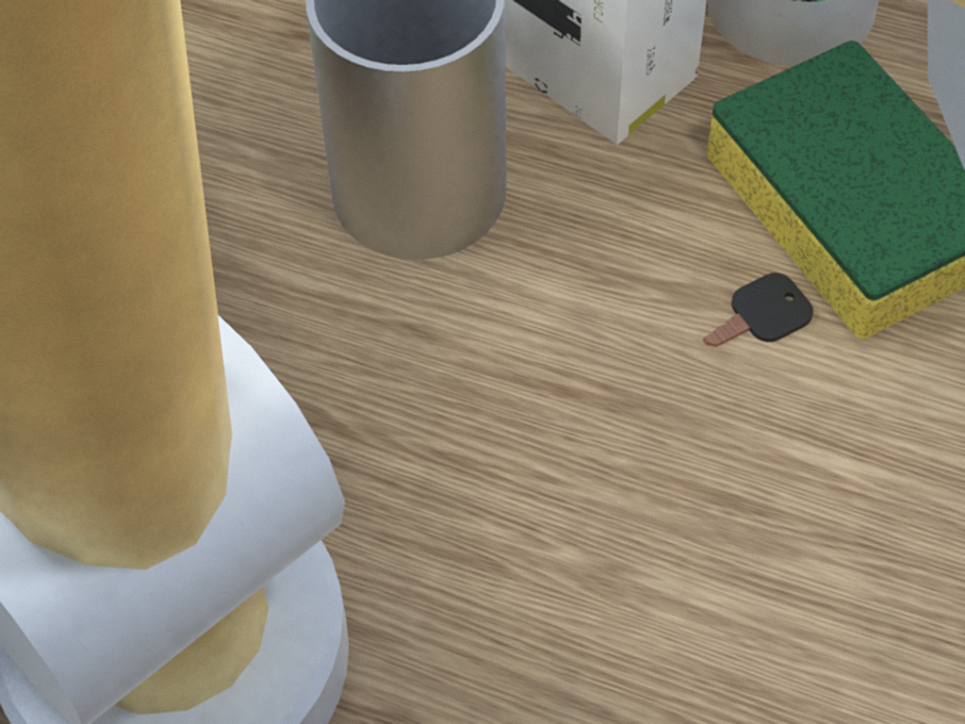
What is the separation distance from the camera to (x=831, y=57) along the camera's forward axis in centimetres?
76.3

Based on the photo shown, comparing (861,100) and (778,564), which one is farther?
(861,100)

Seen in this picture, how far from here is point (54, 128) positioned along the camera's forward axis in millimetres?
331

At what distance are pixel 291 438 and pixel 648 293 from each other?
24.4 cm

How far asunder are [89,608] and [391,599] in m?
0.176

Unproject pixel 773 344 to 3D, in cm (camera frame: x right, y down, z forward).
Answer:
(11.5, -0.7, 72.5)

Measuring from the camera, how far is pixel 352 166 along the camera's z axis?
2.340 ft

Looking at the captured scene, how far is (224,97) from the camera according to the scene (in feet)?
2.628

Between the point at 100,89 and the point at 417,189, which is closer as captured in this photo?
the point at 100,89

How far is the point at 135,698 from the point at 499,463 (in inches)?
6.80

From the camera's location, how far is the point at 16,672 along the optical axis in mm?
616

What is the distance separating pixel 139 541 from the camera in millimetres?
499

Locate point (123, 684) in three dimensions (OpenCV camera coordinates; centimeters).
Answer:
(-10.5, 9.4, 53.4)

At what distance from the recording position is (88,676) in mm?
517

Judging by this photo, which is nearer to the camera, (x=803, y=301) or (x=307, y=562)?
(x=307, y=562)

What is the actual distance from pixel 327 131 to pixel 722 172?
0.170 meters

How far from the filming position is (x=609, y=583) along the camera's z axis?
66.9 centimetres
